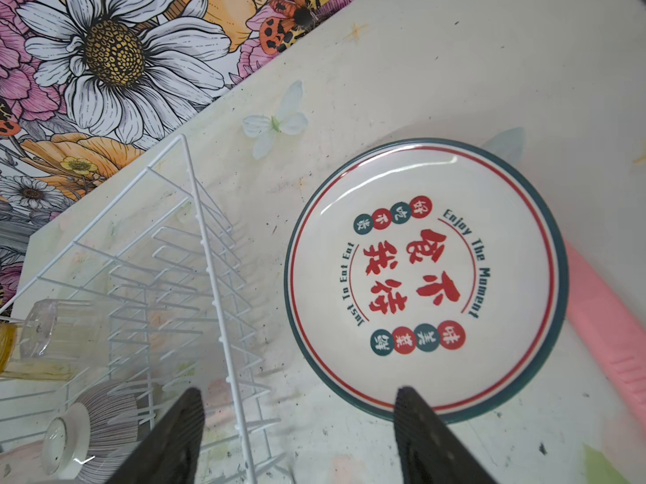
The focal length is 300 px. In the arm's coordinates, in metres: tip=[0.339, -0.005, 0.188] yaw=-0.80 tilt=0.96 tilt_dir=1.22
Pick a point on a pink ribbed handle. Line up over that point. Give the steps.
Pink ribbed handle: at (640, 367)
Where the gripper would land: (412, 374)
Gap right in the picture ≈ 0.128 m
Gap up in the picture ≈ 0.007 m
Picture right, in the arm's axes = (cos(yaw), sin(yaw)) = (cos(-0.80), sin(-0.80)) = (0.697, -0.717)
Picture up, in the arm's axes = (-sin(yaw), cos(yaw)) = (0.717, 0.697)
Move = gap right × picture right + gap up × picture up = 0.128 × (0.697, -0.717) + 0.007 × (0.717, 0.697) = (0.094, -0.087) m
Goal = tip + move = (0.339, -0.005) + (0.094, -0.087) = (0.433, -0.092) m
Length of the move = √(0.094² + (-0.087)²) = 0.128 m
Lined up before moving (within 0.02 m)? 0.128 ≥ 0.02, so no
